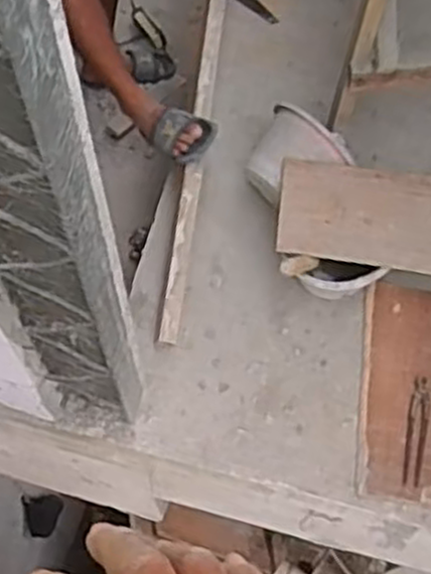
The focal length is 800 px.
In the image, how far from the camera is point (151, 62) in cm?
222.5

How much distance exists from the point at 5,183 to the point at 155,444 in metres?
0.833

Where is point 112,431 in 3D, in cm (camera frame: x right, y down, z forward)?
(-20.6, 28.8, 158.1)

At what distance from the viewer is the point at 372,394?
5.259ft

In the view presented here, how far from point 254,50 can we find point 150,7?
0.503m

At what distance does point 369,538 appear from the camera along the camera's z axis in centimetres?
165.2

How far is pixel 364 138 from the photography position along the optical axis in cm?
184.0

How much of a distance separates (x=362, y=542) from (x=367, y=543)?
1.1 cm

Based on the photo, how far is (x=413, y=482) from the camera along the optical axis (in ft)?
4.979

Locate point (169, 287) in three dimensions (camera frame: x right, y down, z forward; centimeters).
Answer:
(-9.6, 0.1, 164.7)

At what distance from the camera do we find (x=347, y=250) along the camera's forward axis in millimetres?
1563

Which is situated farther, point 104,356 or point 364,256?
point 364,256

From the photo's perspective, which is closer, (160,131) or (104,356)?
(104,356)

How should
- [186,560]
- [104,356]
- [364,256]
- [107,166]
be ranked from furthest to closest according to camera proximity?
[107,166]
[364,256]
[104,356]
[186,560]

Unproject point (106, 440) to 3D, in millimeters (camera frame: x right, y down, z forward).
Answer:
(-220, 308, 1591)

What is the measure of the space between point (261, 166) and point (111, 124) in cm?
69.3

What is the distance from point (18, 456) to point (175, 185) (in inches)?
29.26

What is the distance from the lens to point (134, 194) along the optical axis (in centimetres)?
220.4

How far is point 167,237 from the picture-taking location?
67.46 inches

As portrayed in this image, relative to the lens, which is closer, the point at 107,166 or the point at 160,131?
the point at 160,131

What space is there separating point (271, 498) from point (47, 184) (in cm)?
95.4

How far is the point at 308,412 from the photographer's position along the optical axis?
1594 millimetres

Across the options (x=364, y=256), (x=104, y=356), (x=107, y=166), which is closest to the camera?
(x=104, y=356)
